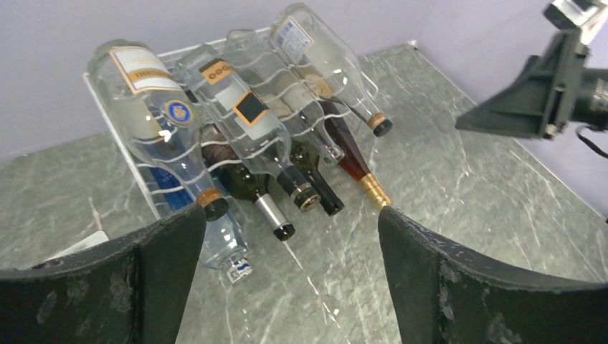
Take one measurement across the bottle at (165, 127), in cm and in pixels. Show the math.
Physical size ≈ 8.6 cm
Endpoints: (131, 152), (192, 108)
Size in the image = √((192 − 131)² + (152 − 108)²) = 75 px
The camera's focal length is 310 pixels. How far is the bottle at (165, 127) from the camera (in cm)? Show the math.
Distance from the camera = focal length × physical size / size in the image = 310 × 8.6 / 75 = 35.5 cm
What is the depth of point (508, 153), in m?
0.69
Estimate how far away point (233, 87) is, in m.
0.40
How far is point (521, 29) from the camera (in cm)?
66.7
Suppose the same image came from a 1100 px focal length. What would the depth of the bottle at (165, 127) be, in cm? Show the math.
Distance from the camera = focal length × physical size / size in the image = 1100 × 8.6 / 75 = 126.1 cm
